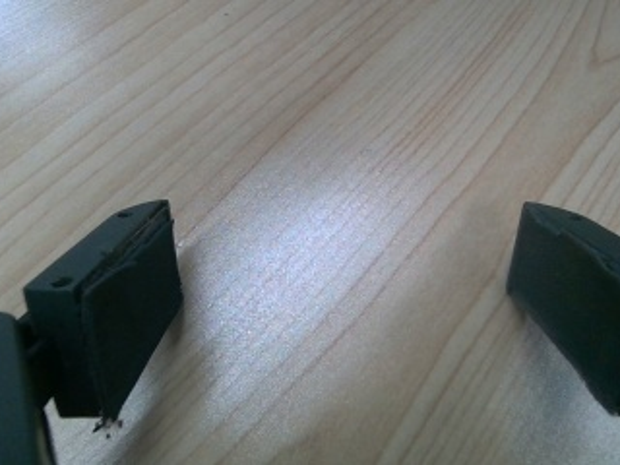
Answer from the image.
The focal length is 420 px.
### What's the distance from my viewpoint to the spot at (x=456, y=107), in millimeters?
125 millimeters, roughly.

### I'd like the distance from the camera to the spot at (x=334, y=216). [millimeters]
It's roughly 110 millimeters from the lens.

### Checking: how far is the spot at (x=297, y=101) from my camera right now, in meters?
Depth: 0.126 meters.

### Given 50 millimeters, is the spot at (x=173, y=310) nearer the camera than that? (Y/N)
N

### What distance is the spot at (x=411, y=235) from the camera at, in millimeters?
The camera is 108 millimeters from the spot at (x=411, y=235).

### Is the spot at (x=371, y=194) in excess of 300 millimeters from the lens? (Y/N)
N

